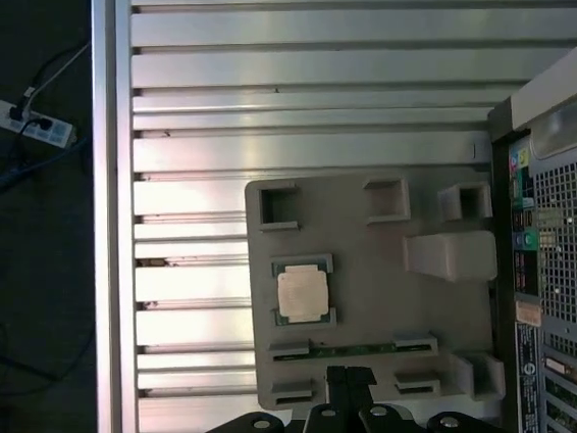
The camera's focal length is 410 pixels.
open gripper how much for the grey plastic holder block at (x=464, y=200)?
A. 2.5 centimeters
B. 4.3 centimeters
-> B
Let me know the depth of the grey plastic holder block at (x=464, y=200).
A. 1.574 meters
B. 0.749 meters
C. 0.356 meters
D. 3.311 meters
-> C
